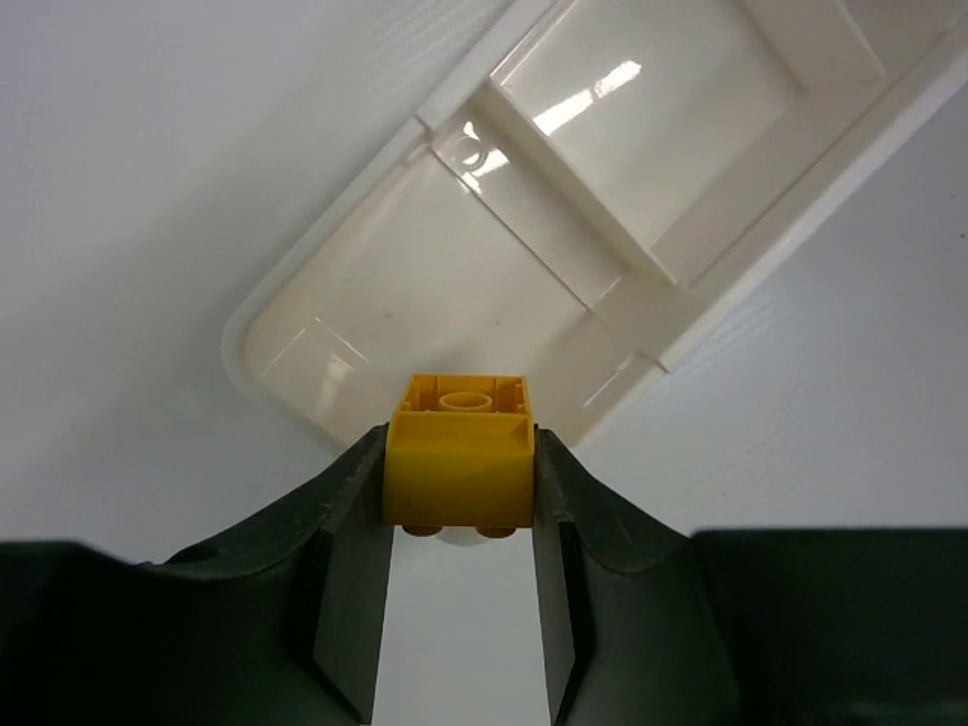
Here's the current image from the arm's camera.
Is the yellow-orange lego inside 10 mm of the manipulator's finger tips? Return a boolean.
False

